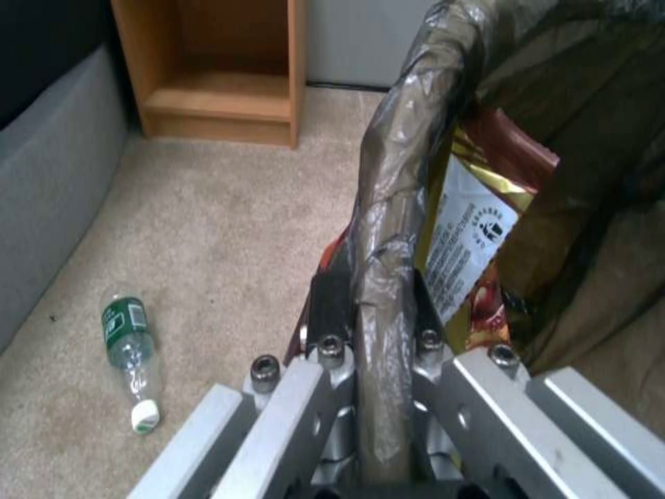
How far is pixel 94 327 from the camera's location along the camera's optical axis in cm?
56.9

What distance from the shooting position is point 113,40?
80.0cm

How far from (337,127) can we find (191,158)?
42.6 centimetres

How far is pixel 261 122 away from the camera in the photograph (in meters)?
0.936

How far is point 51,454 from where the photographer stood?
44.9 cm

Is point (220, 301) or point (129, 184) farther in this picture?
point (129, 184)

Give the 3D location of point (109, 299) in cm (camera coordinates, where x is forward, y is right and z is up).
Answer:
(57.1, -37.6, -5.7)

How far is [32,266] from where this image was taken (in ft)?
1.861

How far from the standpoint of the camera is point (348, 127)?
1052mm

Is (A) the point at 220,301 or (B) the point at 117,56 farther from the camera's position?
(B) the point at 117,56

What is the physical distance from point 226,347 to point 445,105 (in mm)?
518

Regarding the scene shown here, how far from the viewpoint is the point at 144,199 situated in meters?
0.771

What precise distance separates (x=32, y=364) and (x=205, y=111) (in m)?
0.581

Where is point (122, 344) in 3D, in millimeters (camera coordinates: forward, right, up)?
(491, -304, -98)

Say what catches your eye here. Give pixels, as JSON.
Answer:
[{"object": "brown liner bag", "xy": [388, 207]}]

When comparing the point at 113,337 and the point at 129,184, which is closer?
the point at 113,337

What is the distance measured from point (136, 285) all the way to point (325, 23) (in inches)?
32.71

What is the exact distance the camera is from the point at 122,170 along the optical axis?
32.60 inches
